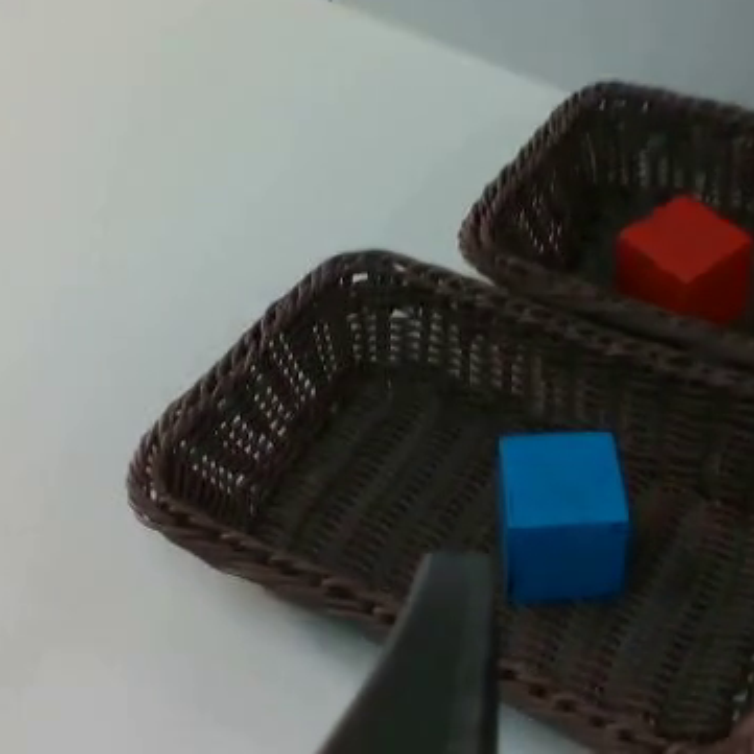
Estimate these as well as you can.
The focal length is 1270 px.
In the image, which direction should the blue cube at 560,483 be nudged to increase its distance from the red cube at 681,262, right or left?
Left.
If the camera rolled a half turn around its lens axis, which side of the image would the red cube at 681,262 be on, right or left?
Left.
If a curtain were drawn across the photo starting from the left edge, would the blue cube at 560,483 be hidden before the centre is?
No.
If the photo were rotated 90 degrees clockwise, which would be further right: the red cube at 681,262 or the blue cube at 560,483?
The red cube.
